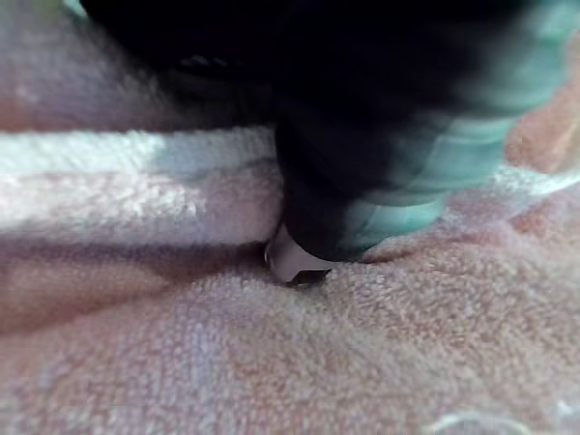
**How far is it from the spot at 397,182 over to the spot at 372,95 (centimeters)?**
2.4

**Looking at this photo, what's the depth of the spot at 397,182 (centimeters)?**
7.4

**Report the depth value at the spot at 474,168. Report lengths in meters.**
0.068

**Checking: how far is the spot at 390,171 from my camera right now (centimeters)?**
7.2

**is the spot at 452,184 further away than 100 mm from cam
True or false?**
false

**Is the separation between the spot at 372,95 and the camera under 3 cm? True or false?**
false

